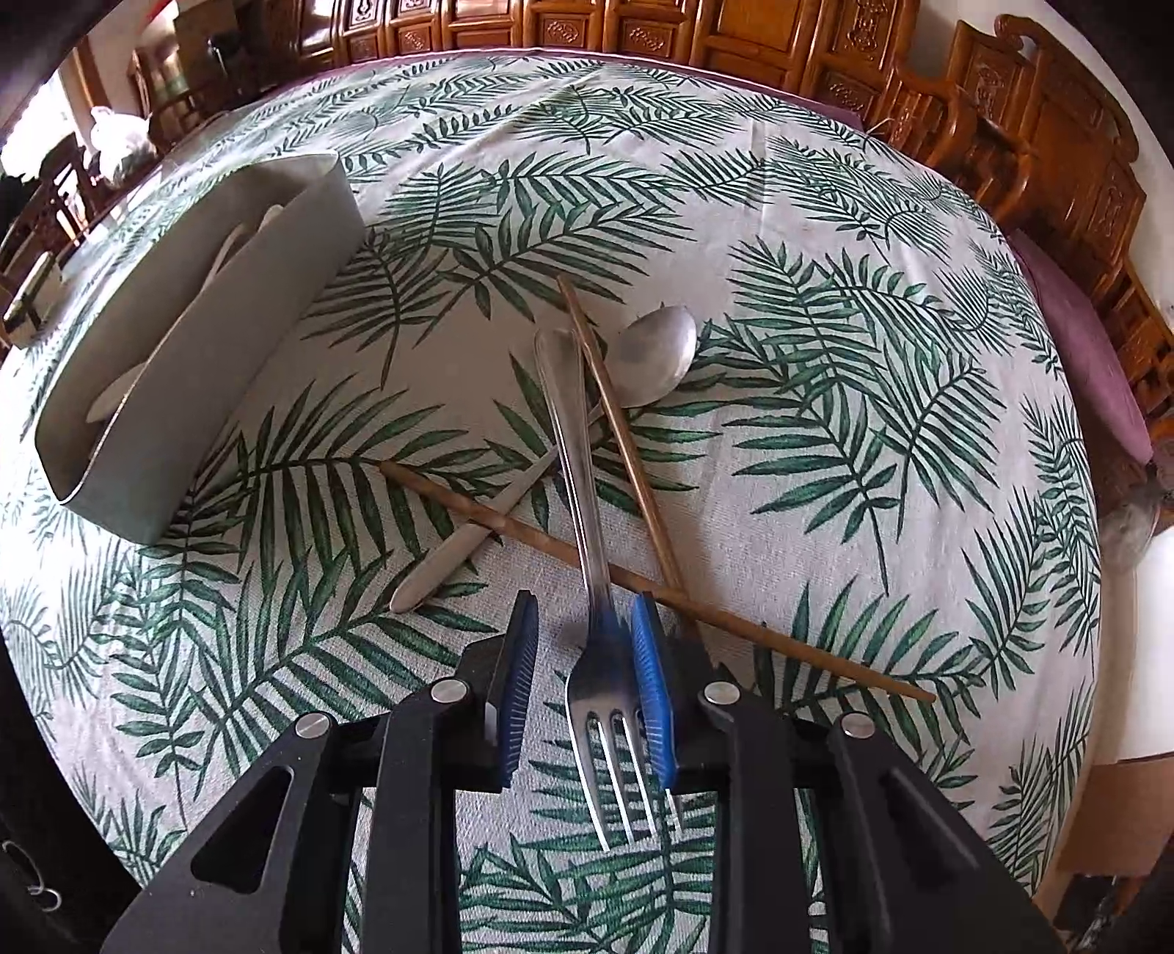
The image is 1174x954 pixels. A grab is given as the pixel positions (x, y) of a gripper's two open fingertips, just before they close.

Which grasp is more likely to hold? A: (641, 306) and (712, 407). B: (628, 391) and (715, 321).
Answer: A

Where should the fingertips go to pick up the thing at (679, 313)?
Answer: [[580, 305], [738, 413]]

